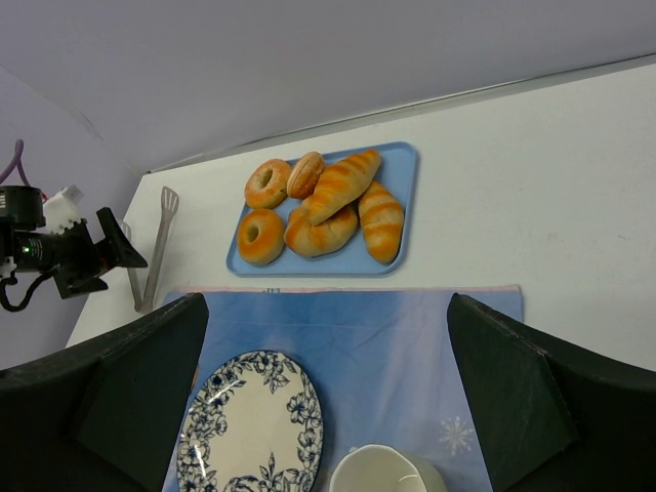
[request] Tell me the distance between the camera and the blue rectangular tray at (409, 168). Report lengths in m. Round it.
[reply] 0.59
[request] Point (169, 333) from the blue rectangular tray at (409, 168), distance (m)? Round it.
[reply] 0.53
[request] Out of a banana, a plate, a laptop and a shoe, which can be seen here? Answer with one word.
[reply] Plate
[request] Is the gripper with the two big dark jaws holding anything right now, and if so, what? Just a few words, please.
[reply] Nothing, it's empty
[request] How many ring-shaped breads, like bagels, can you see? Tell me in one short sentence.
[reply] There are two ring-shaped breads.
